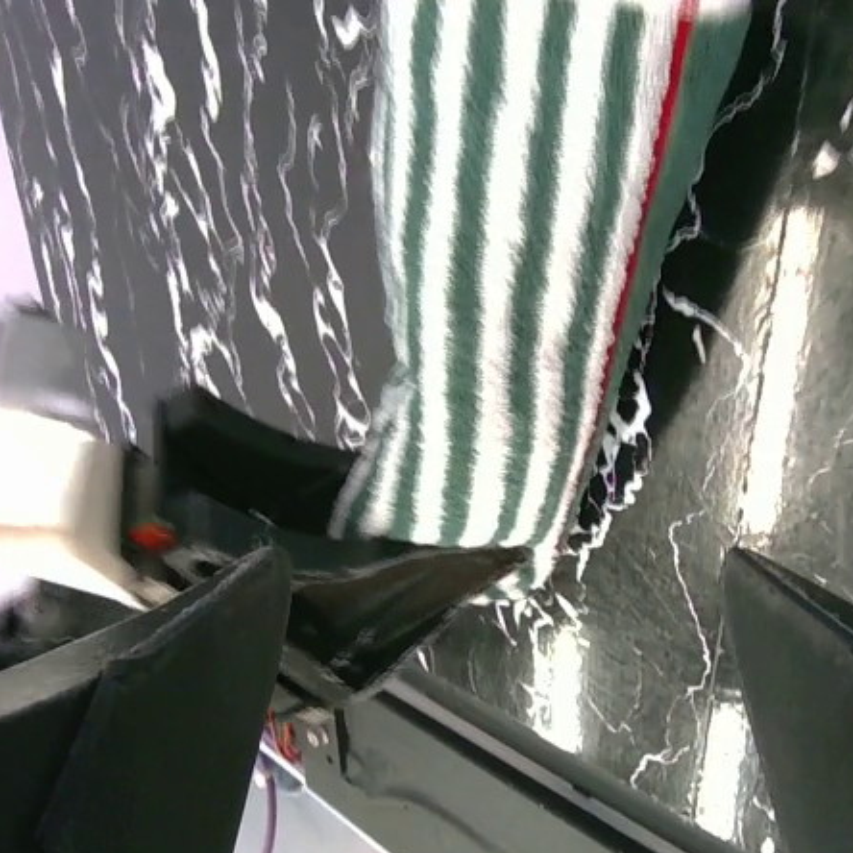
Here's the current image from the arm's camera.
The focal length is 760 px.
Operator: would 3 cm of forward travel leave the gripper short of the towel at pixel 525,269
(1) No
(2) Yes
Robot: 2
